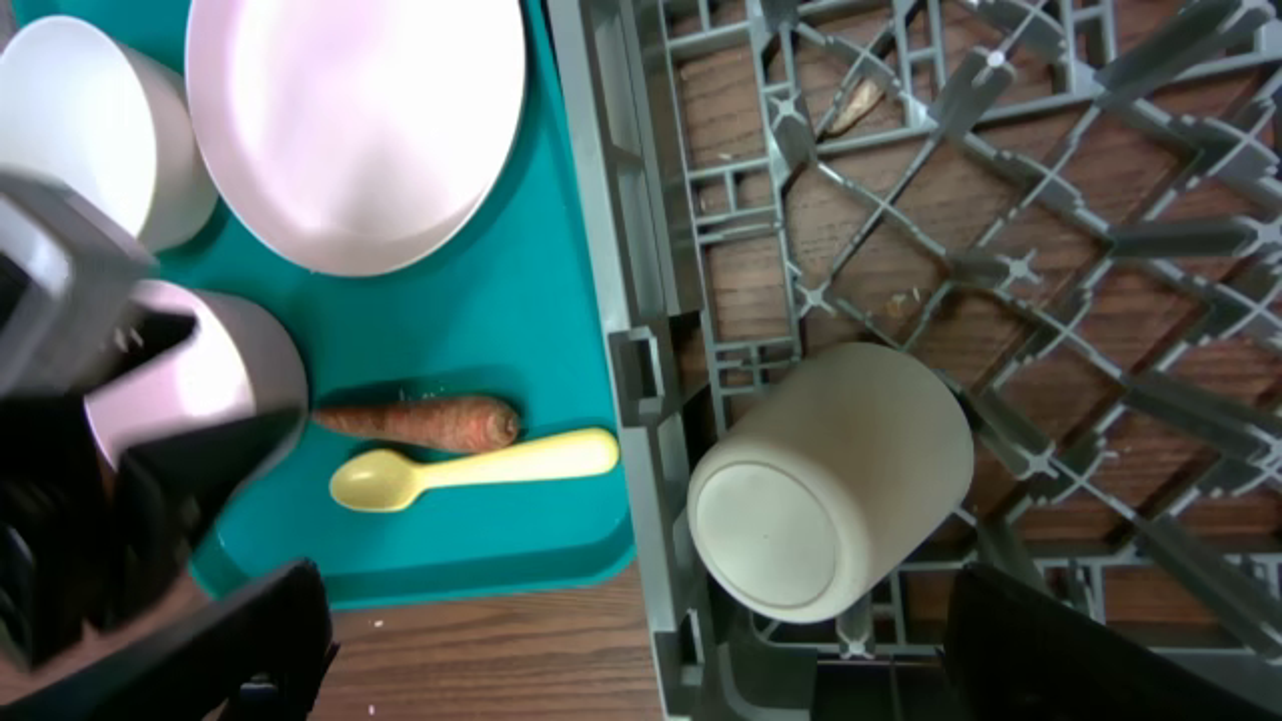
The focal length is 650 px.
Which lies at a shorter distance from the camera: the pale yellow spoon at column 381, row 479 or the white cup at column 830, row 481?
the white cup
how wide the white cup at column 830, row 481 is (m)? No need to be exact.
about 0.06 m
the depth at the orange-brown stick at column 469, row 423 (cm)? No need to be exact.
about 30 cm
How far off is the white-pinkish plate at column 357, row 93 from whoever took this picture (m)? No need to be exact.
about 0.32 m
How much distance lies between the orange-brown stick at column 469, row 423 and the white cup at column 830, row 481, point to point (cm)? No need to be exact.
about 18 cm
